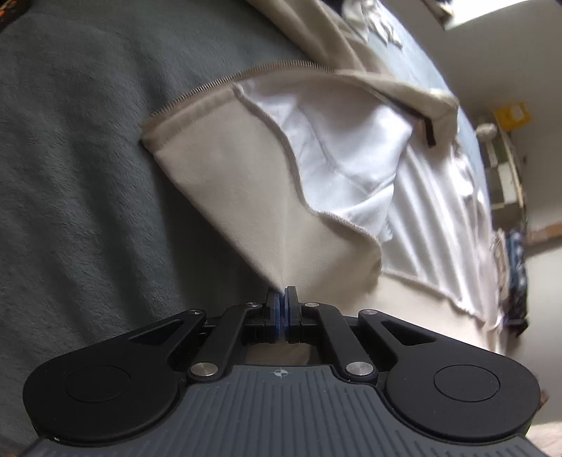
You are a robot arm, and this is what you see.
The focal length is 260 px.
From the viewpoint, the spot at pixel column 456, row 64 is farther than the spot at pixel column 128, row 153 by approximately 41.3 inches.
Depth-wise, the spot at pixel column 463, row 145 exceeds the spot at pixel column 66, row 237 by 22.9 inches.
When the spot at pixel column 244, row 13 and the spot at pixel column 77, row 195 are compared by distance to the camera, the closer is the spot at pixel column 77, row 195.
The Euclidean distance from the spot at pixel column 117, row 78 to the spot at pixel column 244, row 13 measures 6.7 inches.
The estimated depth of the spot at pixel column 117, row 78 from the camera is 5.1 inches.
